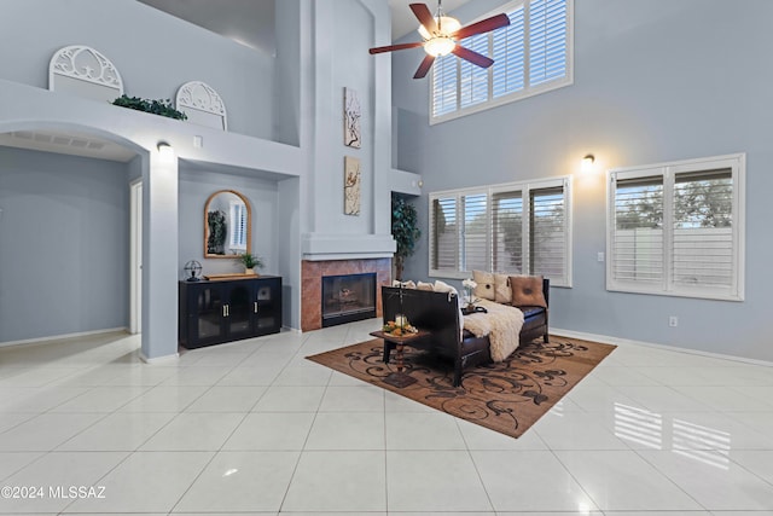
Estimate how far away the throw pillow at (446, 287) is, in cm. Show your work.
Endpoints: (433, 287), (457, 291)
True size ≈ 25.5 cm
Size in the image = sqrt((457 - 433)^2 + (291 - 287)^2) = 24 px
Focal length ≈ 370 px
Depth = focal length * true size / size in the image = 370 * 25.5 / 24 = 393.1 cm
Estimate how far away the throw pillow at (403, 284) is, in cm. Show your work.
Endpoints: (392, 283), (416, 284)
True size ≈ 27.5 cm
Size in the image = sqrt((416 - 392)^2 + (284 - 283)^2) = 24 px
Depth = focal length * true size / size in the image = 370 * 27.5 / 24 = 424.0 cm
